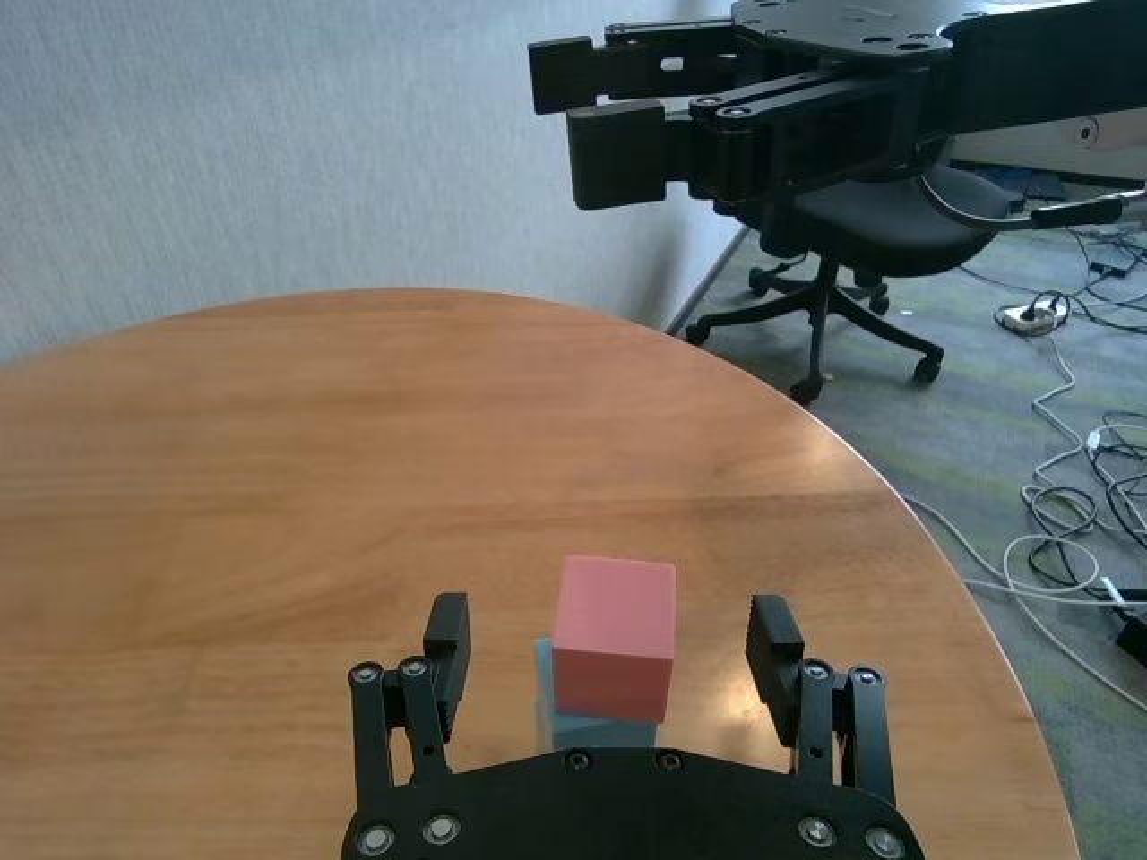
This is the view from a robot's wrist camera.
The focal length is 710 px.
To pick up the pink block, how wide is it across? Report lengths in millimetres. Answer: Roughly 26mm
